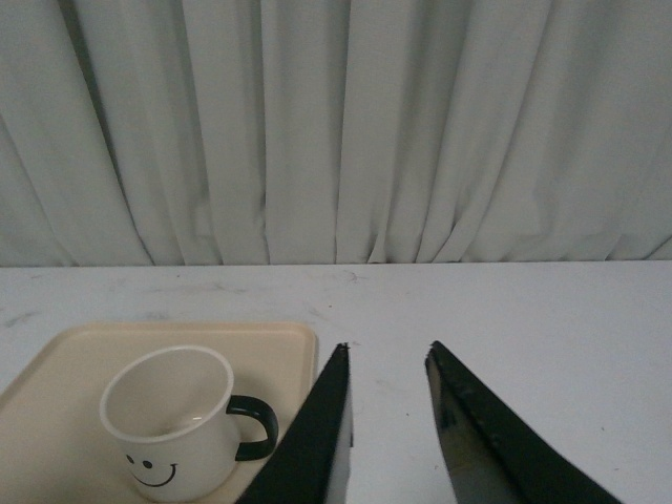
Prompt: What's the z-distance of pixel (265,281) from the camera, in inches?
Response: about 23.4 inches

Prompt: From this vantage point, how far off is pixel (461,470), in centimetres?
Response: about 8.0 centimetres

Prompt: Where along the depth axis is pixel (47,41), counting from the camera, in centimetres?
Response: about 43.8 centimetres

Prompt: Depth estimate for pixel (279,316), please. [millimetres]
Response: about 528 millimetres

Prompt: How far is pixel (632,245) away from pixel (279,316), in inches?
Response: about 20.7 inches

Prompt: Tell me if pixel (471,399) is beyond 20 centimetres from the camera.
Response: nope

